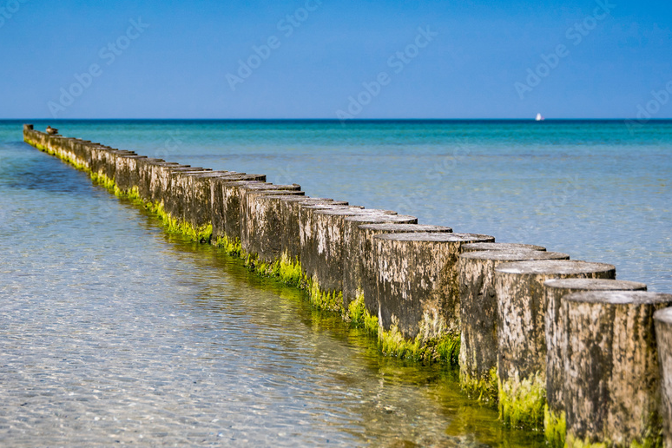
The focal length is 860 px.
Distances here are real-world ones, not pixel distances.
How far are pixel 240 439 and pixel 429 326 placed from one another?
59.1 inches

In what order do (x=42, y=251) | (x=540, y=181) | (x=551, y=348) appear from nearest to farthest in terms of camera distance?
(x=551, y=348) < (x=42, y=251) < (x=540, y=181)

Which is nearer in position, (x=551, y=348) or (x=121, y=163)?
(x=551, y=348)

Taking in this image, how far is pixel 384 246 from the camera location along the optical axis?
5291mm

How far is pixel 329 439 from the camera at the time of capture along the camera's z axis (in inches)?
159

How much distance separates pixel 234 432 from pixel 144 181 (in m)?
11.4

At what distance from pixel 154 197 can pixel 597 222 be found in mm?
6906

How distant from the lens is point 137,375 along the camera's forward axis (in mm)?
4986

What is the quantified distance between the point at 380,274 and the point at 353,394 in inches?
36.5

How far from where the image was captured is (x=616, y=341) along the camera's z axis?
133 inches

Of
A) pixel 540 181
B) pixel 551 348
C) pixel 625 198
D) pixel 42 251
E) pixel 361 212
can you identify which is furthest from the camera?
pixel 540 181

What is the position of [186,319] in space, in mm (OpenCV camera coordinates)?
(-1118, 716, 6446)

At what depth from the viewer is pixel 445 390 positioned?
4756mm

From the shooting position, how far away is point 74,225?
12141 millimetres

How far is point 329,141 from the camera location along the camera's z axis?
59.1m

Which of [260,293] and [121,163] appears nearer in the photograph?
[260,293]

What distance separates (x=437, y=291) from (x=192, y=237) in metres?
6.46

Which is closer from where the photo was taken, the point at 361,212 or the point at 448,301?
the point at 448,301

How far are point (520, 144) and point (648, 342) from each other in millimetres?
50896

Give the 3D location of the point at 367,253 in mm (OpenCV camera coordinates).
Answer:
(212, 195, 5798)

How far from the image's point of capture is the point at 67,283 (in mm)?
7715

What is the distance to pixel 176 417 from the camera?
14.1 feet

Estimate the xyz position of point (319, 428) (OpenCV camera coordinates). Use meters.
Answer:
(-0.08, 0.99, 4.19)
